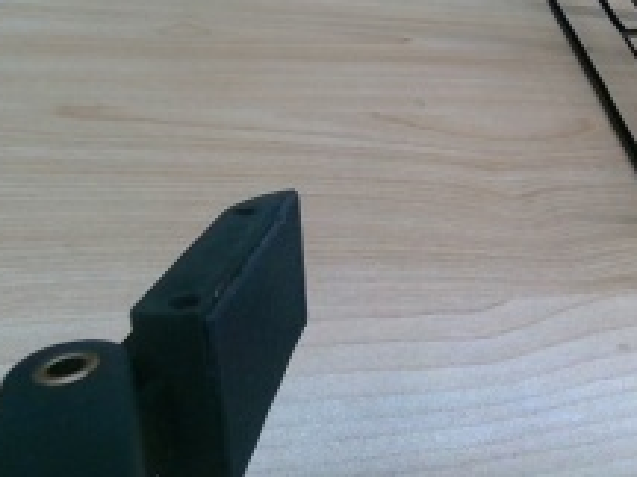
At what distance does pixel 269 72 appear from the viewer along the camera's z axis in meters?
0.277

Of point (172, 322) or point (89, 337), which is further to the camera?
point (89, 337)

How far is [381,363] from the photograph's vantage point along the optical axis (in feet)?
0.630

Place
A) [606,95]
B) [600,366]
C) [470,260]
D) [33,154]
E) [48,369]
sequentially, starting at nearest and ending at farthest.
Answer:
[48,369] < [600,366] < [470,260] < [33,154] < [606,95]

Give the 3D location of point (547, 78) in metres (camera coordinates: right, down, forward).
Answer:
(0.110, -0.077, 0.290)

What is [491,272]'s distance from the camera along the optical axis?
0.215 meters

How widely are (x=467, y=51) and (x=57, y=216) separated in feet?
0.629

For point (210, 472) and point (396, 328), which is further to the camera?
point (396, 328)

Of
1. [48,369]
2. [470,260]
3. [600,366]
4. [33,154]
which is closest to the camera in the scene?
[48,369]

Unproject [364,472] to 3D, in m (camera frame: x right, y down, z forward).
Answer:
(0.013, 0.061, 0.172)

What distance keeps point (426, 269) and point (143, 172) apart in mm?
105

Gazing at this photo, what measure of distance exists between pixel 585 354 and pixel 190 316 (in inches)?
6.40

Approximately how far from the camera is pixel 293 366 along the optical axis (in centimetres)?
19.1

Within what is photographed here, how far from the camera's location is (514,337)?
0.199 meters

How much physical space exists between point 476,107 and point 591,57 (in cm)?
8.6

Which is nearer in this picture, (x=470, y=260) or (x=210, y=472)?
(x=210, y=472)

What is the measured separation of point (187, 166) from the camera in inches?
9.42

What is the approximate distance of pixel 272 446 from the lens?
6.93 inches

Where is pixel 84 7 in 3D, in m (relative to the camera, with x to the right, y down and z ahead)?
(-0.101, -0.102, 0.296)

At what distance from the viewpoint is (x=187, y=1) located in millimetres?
307

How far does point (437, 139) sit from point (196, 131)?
94 mm

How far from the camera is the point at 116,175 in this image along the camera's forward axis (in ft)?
0.769
